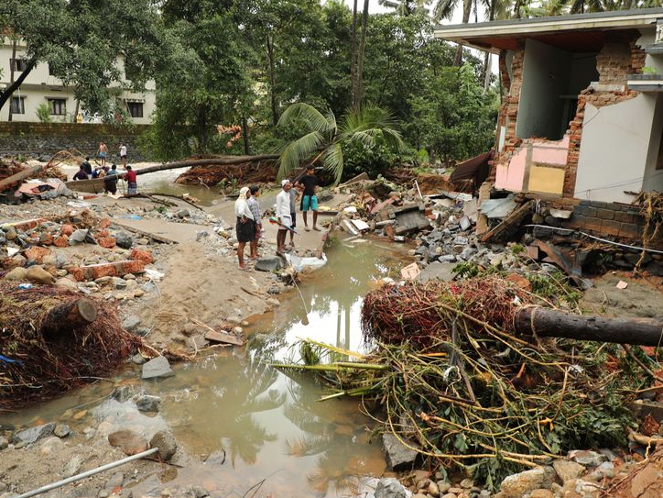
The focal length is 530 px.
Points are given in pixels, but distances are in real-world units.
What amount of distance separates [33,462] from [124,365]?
6.52ft

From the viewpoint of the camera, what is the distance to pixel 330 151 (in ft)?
60.8

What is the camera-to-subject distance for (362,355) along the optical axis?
5.95 m

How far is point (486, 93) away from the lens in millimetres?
22280

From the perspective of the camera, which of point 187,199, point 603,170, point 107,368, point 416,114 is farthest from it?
point 416,114

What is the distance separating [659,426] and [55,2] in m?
14.1

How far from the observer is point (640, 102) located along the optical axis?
9.10 m

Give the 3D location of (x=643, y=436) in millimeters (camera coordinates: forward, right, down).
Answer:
(4409, 2572, 1541)

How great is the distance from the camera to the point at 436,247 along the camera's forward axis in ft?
39.5

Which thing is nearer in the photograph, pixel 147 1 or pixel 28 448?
pixel 28 448

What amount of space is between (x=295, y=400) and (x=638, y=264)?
6429 millimetres

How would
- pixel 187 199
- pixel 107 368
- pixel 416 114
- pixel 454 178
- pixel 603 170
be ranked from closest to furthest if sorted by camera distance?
1. pixel 107 368
2. pixel 603 170
3. pixel 454 178
4. pixel 187 199
5. pixel 416 114

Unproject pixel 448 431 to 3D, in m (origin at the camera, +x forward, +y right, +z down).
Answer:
(4.77, 1.04, 1.63)

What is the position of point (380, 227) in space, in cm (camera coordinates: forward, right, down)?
(1474, 136, -58)

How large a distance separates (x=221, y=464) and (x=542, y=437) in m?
2.80

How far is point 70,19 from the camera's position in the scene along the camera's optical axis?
488 inches

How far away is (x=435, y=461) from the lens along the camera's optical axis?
4.65m

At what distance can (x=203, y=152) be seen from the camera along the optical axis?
74.9ft

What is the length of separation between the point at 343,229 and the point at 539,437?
10.6m

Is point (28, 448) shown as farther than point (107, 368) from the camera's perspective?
No

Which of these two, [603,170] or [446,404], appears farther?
[603,170]

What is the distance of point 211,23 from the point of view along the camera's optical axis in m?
18.9

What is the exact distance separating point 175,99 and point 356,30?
821cm
